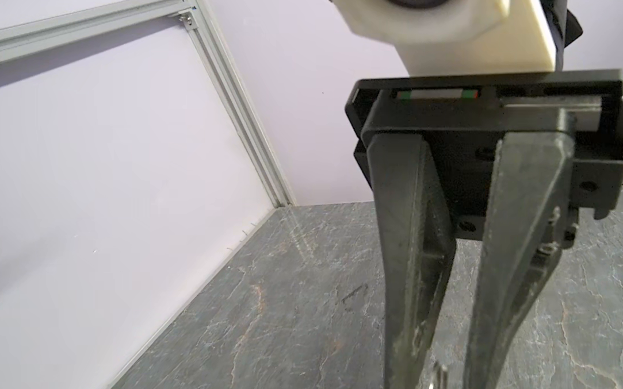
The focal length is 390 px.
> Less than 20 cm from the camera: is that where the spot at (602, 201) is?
Yes
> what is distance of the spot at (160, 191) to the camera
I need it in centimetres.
Approximately 71.9 cm.
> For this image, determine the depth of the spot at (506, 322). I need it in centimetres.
I'd estimate 10.2 cm.
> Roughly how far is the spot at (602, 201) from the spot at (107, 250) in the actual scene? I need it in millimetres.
roughly 657 mm
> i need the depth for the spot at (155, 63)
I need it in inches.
28.7 in or so.
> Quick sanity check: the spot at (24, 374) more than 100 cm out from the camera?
No
